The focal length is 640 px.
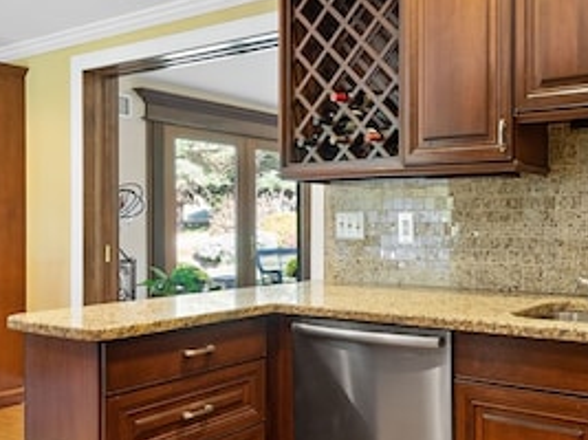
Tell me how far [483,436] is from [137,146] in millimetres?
4273

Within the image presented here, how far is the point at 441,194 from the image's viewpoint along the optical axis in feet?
8.32

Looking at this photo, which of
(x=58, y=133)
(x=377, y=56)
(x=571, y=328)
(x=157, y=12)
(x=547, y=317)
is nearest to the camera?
(x=571, y=328)

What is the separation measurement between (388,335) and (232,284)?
4.26m

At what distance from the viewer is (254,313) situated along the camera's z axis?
84.4 inches

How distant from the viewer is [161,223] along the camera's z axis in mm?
5594

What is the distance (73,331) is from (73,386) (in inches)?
7.0

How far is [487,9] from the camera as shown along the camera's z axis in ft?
6.63

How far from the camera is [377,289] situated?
2.59 metres

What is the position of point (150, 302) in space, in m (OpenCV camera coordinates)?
(-0.44, 0.27, 2.27)

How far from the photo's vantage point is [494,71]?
6.57 ft

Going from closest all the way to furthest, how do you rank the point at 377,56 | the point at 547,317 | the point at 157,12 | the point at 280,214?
the point at 547,317 → the point at 377,56 → the point at 157,12 → the point at 280,214

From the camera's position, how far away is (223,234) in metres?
6.04

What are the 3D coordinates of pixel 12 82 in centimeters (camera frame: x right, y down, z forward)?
(-175, -90, 474)

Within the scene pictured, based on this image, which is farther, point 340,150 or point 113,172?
point 113,172

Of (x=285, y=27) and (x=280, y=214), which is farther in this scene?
(x=280, y=214)

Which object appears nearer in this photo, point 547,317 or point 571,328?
point 571,328

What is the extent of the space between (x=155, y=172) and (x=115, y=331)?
3.87m

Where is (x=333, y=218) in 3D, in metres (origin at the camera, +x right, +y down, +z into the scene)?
(0.20, 0.00, 2.95)

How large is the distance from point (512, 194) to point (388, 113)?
563 millimetres

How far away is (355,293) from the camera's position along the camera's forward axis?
96.5 inches

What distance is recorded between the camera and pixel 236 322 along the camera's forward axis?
214 cm

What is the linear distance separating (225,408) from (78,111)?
9.20 ft
